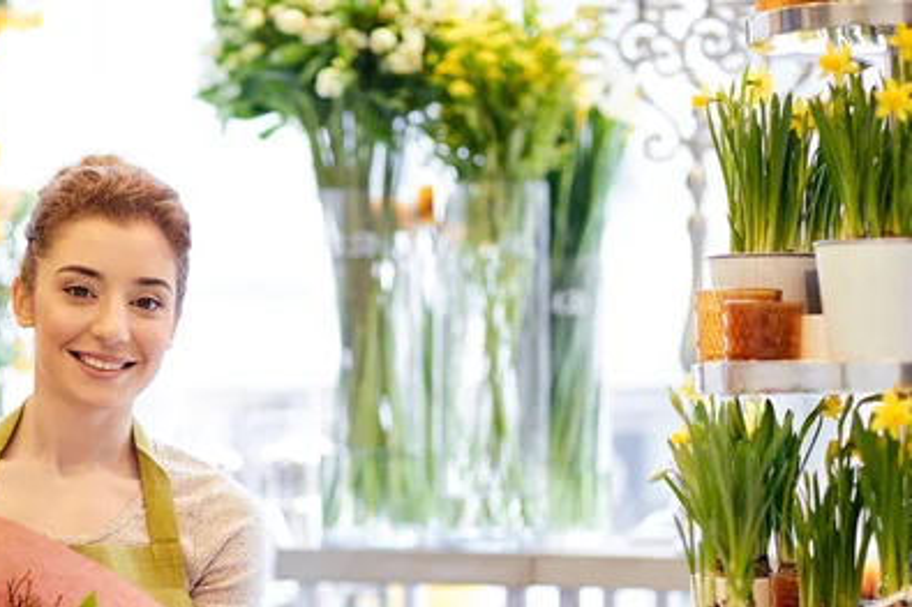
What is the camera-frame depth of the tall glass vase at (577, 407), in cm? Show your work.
Edges: (577, 256), (572, 526)
Physical size across the view: about 31.8 cm
Size in pixels = sqrt((577 - 572)^2 + (526 - 256)^2) = 270 px
Focal length: about 3590 px
Depth = focal length * physical size / size in pixels = 3590 * 31.8 / 270 = 422.8 cm
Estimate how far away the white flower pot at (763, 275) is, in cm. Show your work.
Edges: (709, 283), (817, 283)
Physical size across the view: about 7.5 cm
Size in pixels = 817 - 709 = 108 px
Depth = focal length * physical size / size in pixels = 3590 * 7.5 / 108 = 249.3 cm
